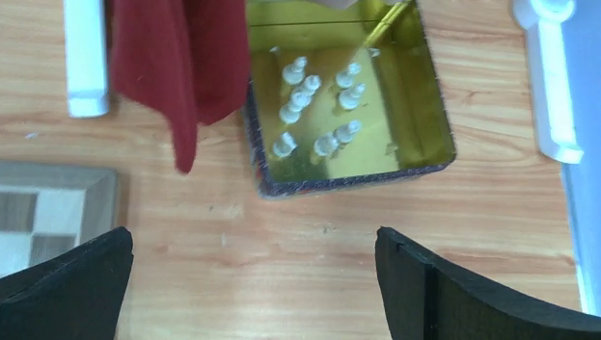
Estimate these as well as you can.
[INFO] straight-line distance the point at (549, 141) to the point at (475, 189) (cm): 10
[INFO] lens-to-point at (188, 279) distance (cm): 33
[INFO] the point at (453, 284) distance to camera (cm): 9
